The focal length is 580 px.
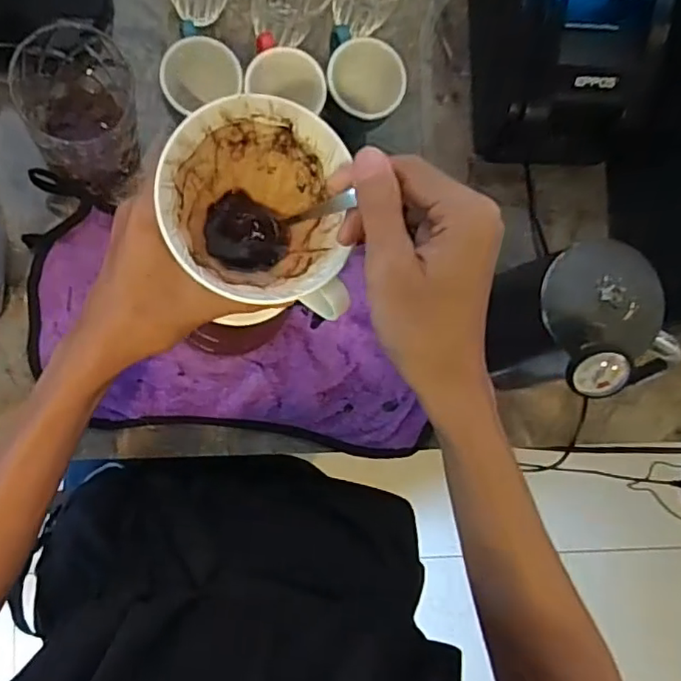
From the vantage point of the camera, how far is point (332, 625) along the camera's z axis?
313 millimetres

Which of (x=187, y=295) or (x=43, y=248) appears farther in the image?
(x=43, y=248)

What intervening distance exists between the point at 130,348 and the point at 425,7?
44.2 cm

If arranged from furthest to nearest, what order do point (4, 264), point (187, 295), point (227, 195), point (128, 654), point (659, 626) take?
point (659, 626)
point (4, 264)
point (227, 195)
point (187, 295)
point (128, 654)

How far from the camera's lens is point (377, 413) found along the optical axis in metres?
0.519

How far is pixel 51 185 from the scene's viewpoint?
45.3 cm

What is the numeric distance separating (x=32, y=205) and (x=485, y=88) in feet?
1.317

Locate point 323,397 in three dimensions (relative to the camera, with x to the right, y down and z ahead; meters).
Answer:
(-0.017, 0.050, 0.505)

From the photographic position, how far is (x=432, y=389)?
29.9cm

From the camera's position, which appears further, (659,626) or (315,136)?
(659,626)

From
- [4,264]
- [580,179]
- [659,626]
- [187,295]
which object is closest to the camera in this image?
[187,295]

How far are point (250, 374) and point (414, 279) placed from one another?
23.7 centimetres

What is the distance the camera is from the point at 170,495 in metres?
0.428

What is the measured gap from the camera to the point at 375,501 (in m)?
0.507

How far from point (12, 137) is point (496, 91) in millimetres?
407

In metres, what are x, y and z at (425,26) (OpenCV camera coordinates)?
(0.070, -0.280, 0.592)

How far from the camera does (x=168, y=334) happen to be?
345 millimetres

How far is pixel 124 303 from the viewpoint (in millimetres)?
324

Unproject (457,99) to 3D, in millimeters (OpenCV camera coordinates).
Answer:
(100, -215, 591)

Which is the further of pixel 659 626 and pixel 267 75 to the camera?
pixel 659 626

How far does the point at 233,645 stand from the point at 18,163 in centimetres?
42.4

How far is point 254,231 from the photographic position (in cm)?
37.4

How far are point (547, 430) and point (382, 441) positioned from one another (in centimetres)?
16.0
